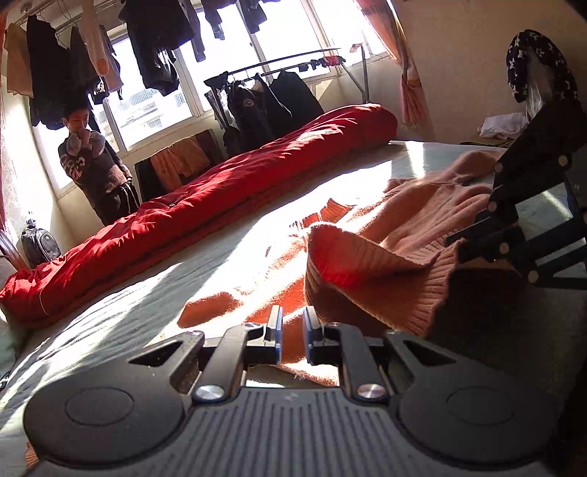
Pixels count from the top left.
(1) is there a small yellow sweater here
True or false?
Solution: false
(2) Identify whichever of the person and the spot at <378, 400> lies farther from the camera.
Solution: the person
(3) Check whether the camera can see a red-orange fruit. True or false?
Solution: false
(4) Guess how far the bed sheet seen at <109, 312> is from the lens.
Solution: 56.1cm
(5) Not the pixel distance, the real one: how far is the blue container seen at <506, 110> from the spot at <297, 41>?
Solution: I can't tell, because I don't see any blue container.
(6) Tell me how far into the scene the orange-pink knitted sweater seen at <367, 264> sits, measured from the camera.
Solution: 18.8cm
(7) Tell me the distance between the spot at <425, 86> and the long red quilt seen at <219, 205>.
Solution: 179.1cm
